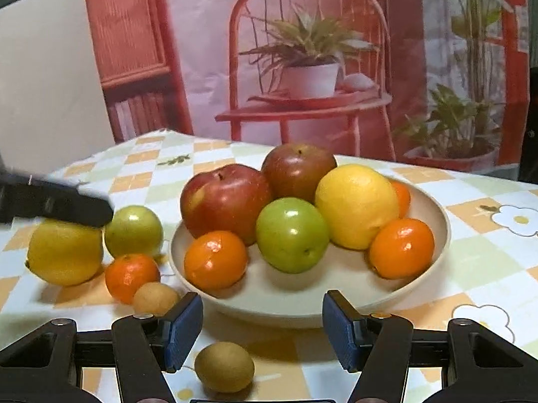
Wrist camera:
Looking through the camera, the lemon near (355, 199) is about nine inches away.
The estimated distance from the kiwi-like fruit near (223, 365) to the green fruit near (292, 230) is four inches.
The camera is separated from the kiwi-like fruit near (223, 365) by six inches.
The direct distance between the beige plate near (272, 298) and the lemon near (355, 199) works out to three inches.
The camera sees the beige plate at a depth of nine inches.
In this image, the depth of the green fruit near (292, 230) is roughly nine inches.
